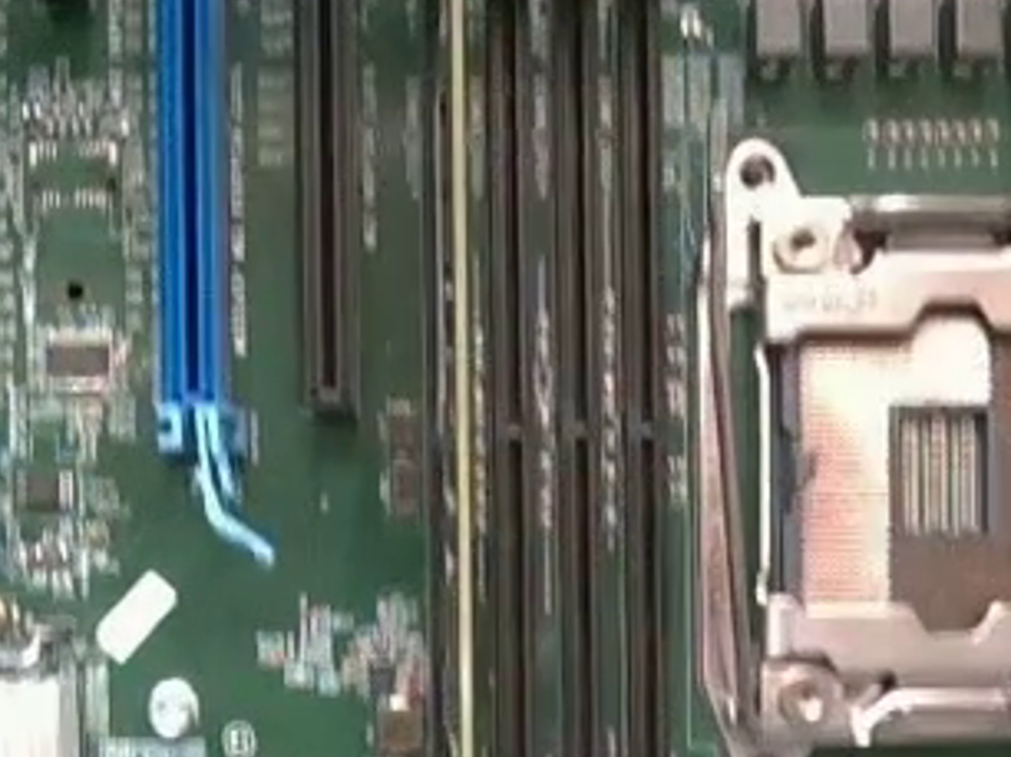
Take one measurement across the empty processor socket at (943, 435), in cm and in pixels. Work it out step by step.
Physical size ~ 8.4 cm
Opposite edges: (939, 196), (949, 741)
Size in pixels = sqrt((949 - 939)**2 + (741 - 196)**2) = 545 px
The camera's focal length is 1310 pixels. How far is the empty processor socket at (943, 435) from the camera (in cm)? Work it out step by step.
Distance from the camera = focal length * physical size / size in pixels = 1310 * 8.4 / 545 = 20.2 cm
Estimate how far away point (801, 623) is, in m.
0.200
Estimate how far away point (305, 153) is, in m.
0.196
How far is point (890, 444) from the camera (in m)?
0.201
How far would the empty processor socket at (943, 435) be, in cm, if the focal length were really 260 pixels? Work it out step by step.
Distance from the camera = focal length * physical size / size in pixels = 260 * 8.4 / 545 = 4.0 cm
